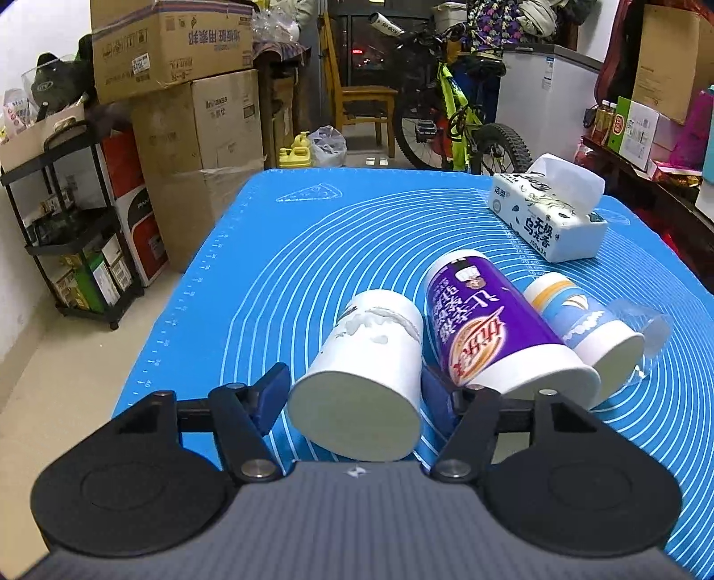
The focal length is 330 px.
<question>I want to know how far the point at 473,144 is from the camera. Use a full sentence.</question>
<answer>Relative to the camera, the point at 473,144 sits at a depth of 898 mm.</answer>
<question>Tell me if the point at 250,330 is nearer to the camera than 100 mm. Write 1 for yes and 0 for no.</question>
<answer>0</answer>
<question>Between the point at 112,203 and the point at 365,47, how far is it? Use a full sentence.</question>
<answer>The point at 365,47 and the point at 112,203 sit about 2563 mm from each other.</answer>
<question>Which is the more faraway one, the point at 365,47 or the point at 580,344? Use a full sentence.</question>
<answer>Checking the point at 365,47 against the point at 580,344, the farther from the camera turns out to be the point at 365,47.</answer>
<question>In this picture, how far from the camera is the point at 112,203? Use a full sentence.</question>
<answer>From the lens, the point at 112,203 is about 745 mm away.</answer>
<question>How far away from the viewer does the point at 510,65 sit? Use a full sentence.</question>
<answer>The z-distance from the camera to the point at 510,65 is 1323 mm.</answer>
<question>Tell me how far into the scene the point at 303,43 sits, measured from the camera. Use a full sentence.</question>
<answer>In camera coordinates, the point at 303,43 has a depth of 1467 mm.</answer>
